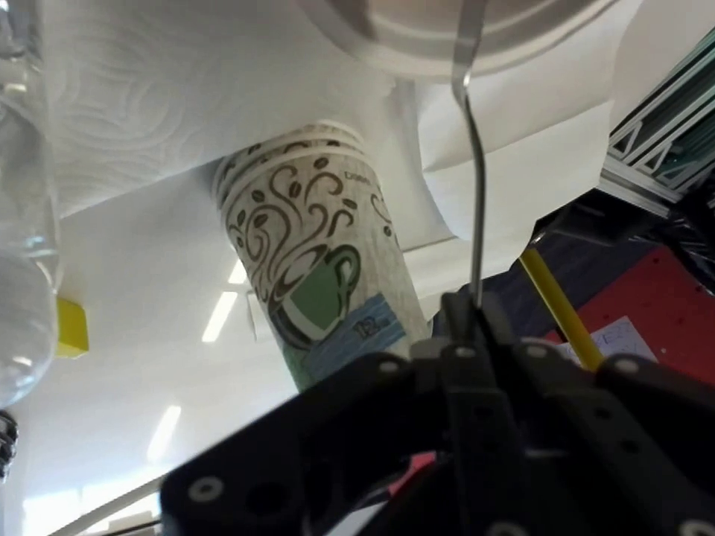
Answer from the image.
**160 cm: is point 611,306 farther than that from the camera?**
yep

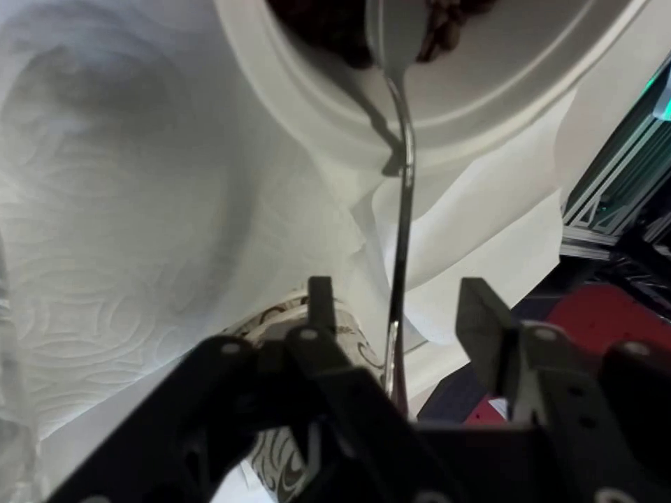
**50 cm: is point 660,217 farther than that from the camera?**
yep

